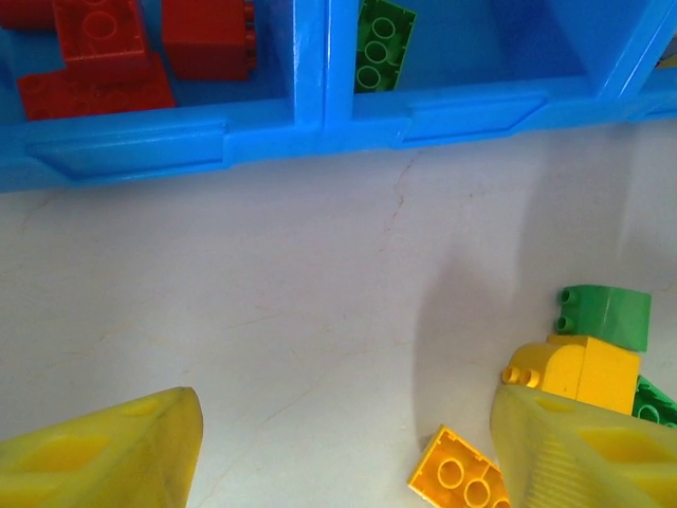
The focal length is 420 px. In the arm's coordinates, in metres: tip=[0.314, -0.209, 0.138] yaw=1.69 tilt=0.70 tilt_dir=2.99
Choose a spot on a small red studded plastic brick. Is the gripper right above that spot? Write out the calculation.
Small red studded plastic brick: pixel (102, 32)
Going straight down, the gripper lands at: (293, 374)
Offset right in the image ≈ -0.088 m
Offset up in the image ≈ 0.142 m
Image right, in the arm's axes = (cos(yaw), sin(yaw)) = (cos(1.69), sin(1.69)) = (-0.119, 0.993)
Image up, in the arm's axes = (-sin(yaw), cos(yaw)) = (-0.993, -0.119)
Move = offset right × image right + offset up × image up = -0.088 × (-0.119, 0.993) + 0.142 × (-0.993, -0.119) = (-0.131, -0.104) m
New position = tip + move = (0.314, -0.209) + (-0.131, -0.104) = (0.183, -0.313) m
Length of the move = √((-0.131)² + (-0.104)²) = 0.167 m
Lined up (within 0.02 m)? 0.167 ≥ 0.02, so no
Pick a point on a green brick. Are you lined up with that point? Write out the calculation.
Green brick: pixel (611, 314)
Going straight down, the gripper lands at: (293, 374)
Offset right in the image ≈ 0.167 m
Offset up in the image ≈ 0.028 m
Image right, in the arm's axes = (cos(yaw), sin(yaw)) = (cos(1.69), sin(1.69)) = (-0.119, 0.993)
Image up, in the arm's axes = (-sin(yaw), cos(yaw)) = (-0.993, -0.119)
Move = offset right × image right + offset up × image up = 0.167 × (-0.119, 0.993) + 0.028 × (-0.993, -0.119) = (-0.048, 0.162) m
New position = tip + move = (0.314, -0.209) + (-0.048, 0.162) = (0.266, -0.047) m
Length of the move = √((-0.048)² + 0.162²) = 0.169 m
Lined up (within 0.02 m)? 0.169 ≥ 0.02, so no
